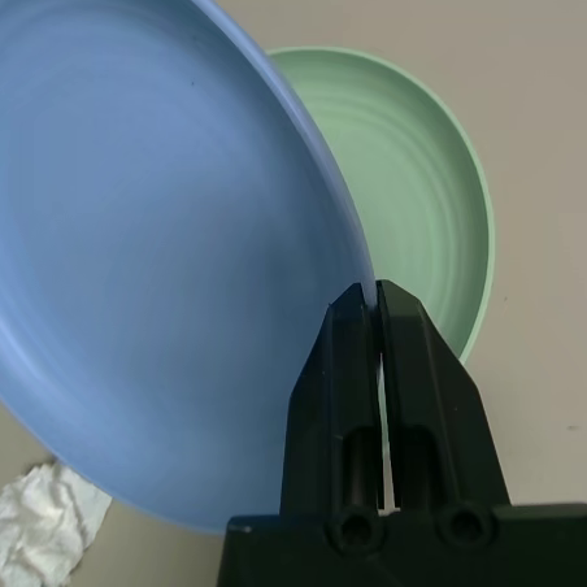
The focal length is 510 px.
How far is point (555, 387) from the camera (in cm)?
20.7
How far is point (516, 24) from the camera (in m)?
0.228
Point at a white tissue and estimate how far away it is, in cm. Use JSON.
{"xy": [47, 516], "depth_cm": 25.9}
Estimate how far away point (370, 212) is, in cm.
23.1
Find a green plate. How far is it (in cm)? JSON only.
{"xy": [404, 155], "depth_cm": 23.4}
